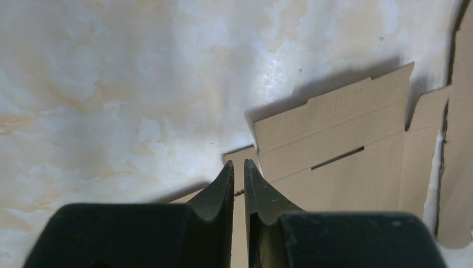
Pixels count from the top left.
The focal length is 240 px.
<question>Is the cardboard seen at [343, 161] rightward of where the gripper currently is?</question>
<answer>yes</answer>
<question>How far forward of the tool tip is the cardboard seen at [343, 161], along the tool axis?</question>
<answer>3.4 centimetres</answer>
